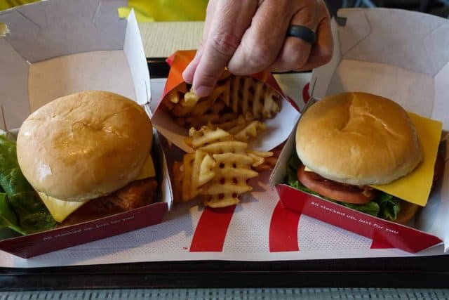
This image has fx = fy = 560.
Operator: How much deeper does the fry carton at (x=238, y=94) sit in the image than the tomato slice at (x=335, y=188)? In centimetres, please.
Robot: 6.8cm.
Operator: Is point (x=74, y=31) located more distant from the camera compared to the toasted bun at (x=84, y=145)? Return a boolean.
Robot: True
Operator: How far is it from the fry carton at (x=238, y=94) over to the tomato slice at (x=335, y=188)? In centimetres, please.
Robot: 12.9cm.
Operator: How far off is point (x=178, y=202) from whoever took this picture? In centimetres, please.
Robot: 46.0cm.
